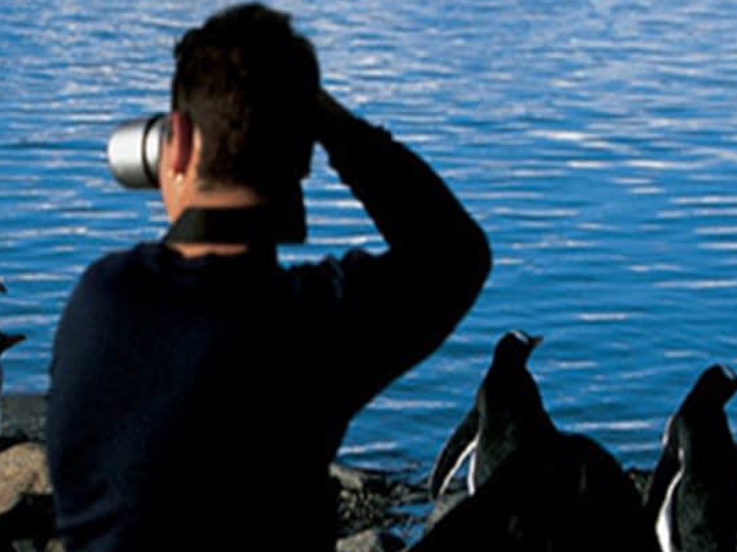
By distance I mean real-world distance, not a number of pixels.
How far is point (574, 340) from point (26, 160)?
7952 millimetres

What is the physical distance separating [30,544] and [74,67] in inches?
753

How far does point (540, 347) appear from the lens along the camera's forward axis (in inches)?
475

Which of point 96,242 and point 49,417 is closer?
point 49,417

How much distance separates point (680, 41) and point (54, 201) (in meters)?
13.9

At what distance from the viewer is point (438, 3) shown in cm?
3428

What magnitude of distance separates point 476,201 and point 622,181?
4.95 feet

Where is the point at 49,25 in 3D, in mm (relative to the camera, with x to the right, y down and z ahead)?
(-4741, -3734, 30627)

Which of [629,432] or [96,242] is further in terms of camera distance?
[96,242]

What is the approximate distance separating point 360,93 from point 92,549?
799 inches

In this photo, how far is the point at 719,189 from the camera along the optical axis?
55.7 ft

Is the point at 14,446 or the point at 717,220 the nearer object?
the point at 14,446

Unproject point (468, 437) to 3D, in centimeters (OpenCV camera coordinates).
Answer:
(41, 66, 841)

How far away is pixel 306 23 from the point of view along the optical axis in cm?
3076

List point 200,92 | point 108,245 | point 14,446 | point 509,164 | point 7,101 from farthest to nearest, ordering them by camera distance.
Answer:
1. point 7,101
2. point 509,164
3. point 108,245
4. point 14,446
5. point 200,92

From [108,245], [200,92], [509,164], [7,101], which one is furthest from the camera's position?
[7,101]

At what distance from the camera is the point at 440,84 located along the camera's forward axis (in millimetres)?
23935

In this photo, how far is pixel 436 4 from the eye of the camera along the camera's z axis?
34.1 meters

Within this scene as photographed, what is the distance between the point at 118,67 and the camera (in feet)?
84.0

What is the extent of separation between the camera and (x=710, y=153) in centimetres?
1866

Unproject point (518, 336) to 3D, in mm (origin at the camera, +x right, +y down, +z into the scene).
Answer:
(631, 255, 8631)

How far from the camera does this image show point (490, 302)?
1310cm

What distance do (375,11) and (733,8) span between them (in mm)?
5848
